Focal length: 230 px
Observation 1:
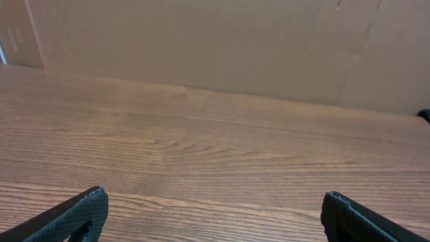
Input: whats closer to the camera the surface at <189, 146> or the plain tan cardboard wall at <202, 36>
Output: the surface at <189, 146>
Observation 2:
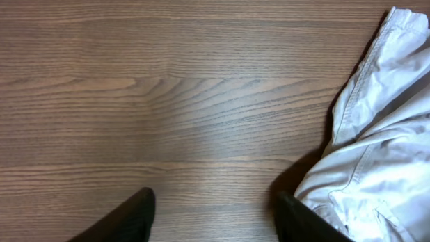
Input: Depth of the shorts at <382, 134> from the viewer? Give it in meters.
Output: 0.31 m
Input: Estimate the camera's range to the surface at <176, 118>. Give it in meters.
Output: 0.34 m
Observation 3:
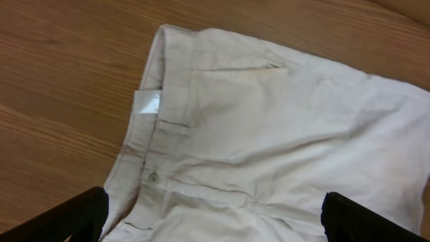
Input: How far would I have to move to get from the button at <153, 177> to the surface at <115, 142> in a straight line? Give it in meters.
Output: 0.08 m
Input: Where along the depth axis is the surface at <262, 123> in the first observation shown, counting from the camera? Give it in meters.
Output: 0.50 m
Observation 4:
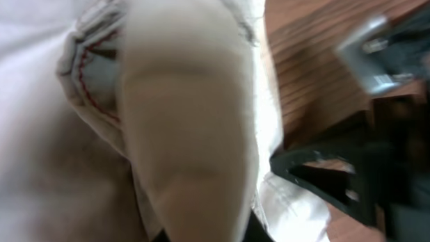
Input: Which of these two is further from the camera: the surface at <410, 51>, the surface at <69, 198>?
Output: the surface at <69, 198>
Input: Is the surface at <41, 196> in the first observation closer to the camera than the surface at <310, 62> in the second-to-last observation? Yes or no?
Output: yes
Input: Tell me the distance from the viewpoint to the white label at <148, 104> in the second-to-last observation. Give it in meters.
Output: 0.36 m
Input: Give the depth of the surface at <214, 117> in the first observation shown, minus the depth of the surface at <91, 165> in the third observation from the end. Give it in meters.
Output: 0.17 m
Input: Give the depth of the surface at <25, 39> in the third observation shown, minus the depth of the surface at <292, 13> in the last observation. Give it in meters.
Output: 0.15 m
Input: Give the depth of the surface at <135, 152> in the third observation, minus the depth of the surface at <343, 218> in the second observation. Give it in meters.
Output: 0.08 m
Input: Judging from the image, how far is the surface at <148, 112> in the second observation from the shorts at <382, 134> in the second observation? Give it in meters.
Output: 0.33 m
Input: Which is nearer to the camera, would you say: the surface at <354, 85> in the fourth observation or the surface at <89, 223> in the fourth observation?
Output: the surface at <89, 223> in the fourth observation
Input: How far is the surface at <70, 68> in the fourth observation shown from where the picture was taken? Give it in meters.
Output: 0.15 m
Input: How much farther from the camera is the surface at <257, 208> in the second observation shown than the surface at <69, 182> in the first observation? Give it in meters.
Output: 0.05 m
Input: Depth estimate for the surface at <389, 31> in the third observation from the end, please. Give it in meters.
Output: 0.36 m
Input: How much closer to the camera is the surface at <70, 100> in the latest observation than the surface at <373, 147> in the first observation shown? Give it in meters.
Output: 0.31 m
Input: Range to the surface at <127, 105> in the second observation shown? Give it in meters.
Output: 0.33 m
